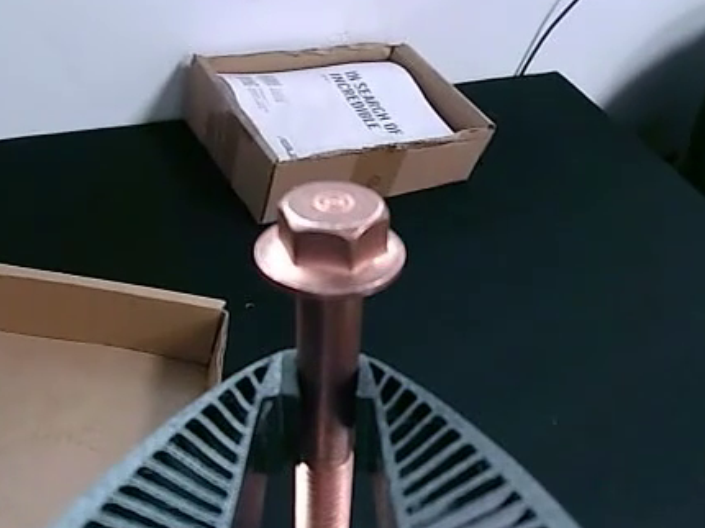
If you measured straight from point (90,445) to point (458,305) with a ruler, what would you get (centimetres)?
23.2 cm.
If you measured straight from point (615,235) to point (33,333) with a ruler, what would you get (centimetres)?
42.7 cm.
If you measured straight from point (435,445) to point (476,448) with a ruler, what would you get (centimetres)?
0.6 cm.
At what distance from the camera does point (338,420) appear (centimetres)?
12.9 cm.
